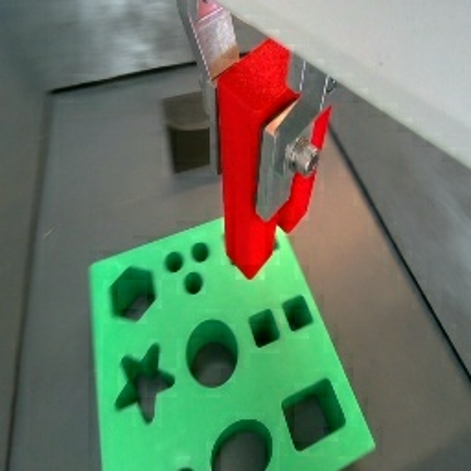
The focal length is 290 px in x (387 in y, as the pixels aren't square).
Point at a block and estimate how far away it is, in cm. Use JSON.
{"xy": [157, 308], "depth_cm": 30.9}
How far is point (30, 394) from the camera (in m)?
0.315
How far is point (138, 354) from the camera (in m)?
0.287
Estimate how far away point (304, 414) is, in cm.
30.6
